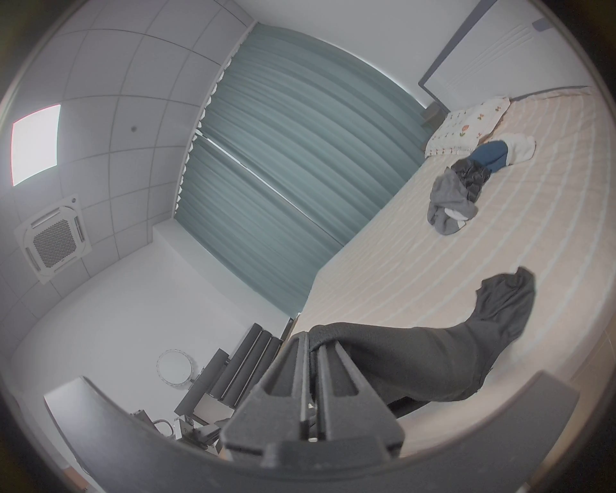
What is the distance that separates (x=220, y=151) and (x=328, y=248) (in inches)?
74.13

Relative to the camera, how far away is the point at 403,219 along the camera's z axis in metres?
0.87

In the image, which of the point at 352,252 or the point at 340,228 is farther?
the point at 340,228

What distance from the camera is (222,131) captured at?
1702 millimetres

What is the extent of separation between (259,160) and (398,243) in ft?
5.70

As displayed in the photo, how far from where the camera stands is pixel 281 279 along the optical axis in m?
2.45

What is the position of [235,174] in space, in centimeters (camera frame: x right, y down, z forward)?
(-92.4, -91.9, 192.0)

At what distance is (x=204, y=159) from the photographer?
1.93 meters

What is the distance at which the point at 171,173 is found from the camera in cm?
192.3

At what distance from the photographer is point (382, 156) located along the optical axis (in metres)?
1.43

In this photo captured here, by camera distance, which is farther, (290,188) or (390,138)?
(290,188)

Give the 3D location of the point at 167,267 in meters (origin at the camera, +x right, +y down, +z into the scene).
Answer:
(-2.332, 0.346, 2.263)

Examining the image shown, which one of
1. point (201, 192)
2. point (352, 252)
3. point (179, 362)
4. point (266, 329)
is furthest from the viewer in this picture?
point (266, 329)

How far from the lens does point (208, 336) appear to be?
6.727 ft

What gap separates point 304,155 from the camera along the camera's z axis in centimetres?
162.5

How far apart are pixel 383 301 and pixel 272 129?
1914mm

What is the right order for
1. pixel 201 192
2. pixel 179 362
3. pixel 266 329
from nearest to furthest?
pixel 179 362 → pixel 201 192 → pixel 266 329

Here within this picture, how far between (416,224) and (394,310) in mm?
451

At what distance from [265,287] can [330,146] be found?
7.263ft

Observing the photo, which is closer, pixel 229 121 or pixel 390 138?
pixel 390 138

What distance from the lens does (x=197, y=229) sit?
2530mm

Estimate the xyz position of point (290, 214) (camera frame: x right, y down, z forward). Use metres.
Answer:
(-0.205, -0.388, 1.961)

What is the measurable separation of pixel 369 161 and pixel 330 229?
2.753 feet
